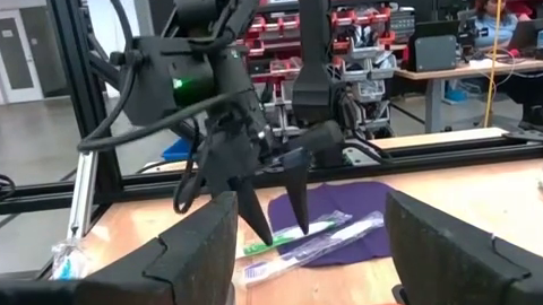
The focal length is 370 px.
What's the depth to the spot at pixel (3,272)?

The spot at pixel (3,272) appears at a camera distance of 192.5 centimetres.

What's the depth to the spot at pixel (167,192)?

The spot at pixel (167,192) appears at a camera distance of 58.9 centimetres.

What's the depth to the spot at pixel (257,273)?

The spot at pixel (257,273) appears at a camera distance of 38.5 centimetres.

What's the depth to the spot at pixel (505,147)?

The spot at pixel (505,147) appears at a camera distance of 60.1 centimetres.

